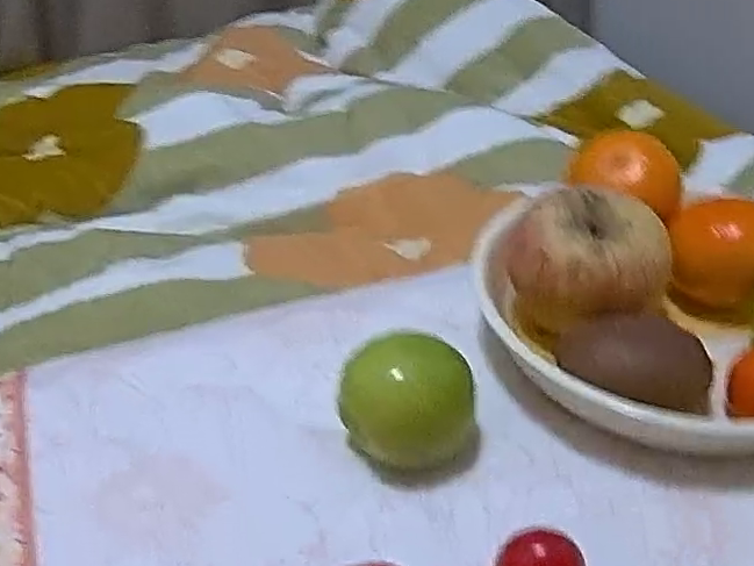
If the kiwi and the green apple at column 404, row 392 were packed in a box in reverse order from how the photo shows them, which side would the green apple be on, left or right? Right.
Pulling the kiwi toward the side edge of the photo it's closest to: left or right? Right.
